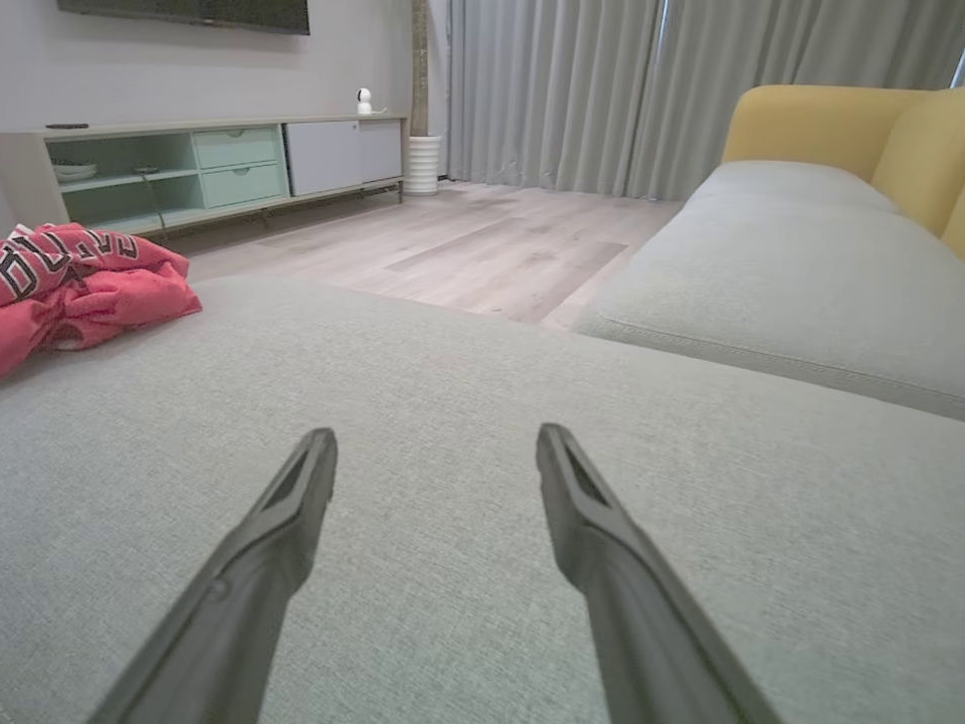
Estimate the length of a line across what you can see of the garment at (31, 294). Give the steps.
Real span ≈ 9.7 cm
Endpoints: (10, 233), (50, 348)
Apparent span = √((50 − 10)² + (348 − 233)²) = 122 px
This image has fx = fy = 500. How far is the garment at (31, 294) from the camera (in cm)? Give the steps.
Distance = focal length × real span ÷ apparent span = 500 × 9.7 ÷ 122 = 39.8 cm
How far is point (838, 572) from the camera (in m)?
0.22
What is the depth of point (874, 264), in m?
0.70
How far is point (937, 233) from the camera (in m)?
1.16
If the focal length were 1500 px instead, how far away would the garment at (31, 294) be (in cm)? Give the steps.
Distance = focal length × real span ÷ apparent span = 1500 × 9.7 ÷ 122 = 119.3 cm
